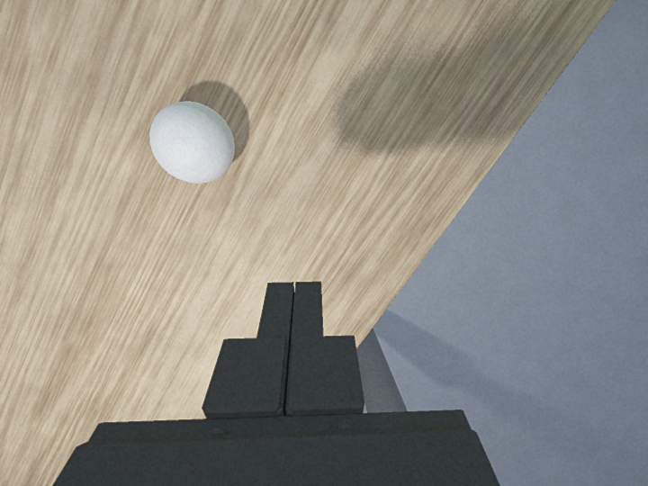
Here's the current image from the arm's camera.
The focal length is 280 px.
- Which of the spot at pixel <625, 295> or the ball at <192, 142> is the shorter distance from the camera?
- The ball at <192, 142>
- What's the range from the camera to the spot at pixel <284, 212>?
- 11.8 inches
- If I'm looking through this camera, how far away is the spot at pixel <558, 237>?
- 45.4 inches
